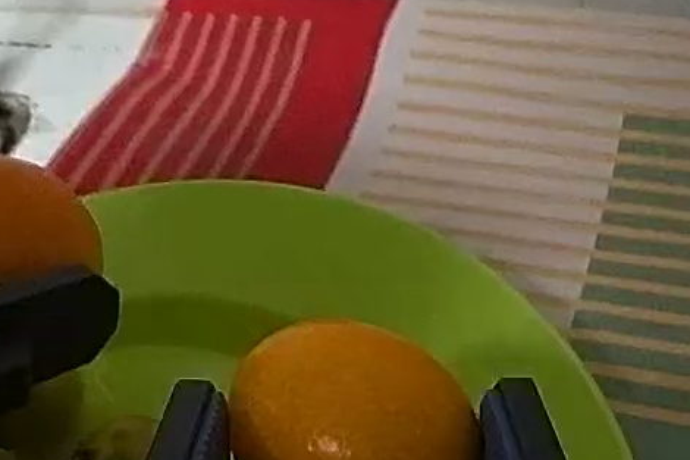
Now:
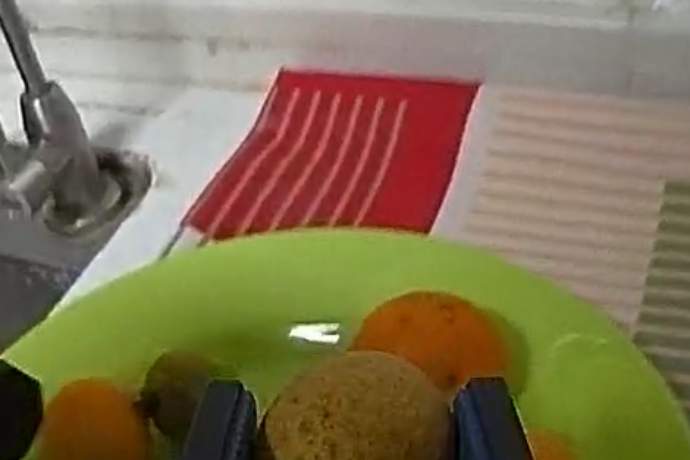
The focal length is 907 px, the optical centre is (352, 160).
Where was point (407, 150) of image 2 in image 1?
[309, 80]
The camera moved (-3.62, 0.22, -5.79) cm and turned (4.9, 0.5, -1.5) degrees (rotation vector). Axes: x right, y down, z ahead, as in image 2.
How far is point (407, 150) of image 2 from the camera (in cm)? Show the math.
In image 1: (309, 80)
Lens distortion: small
With the camera's turn undone = (309, 80) rotated by (-4.9, -0.5, 1.5) degrees = (302, 157)
Shift in x = 302 - 407 = -105 px
Pixels from centre = 302 - 352 = -50 px
Depth = (focal length · move right - pixels from centre · move ahead) / shift = (907 · (-3.62) - (-50) · (-5.79)) / (-105) = (-3283.34 - 289.5) / (-105) = -3572.84 / (-105) = 34.0 cm
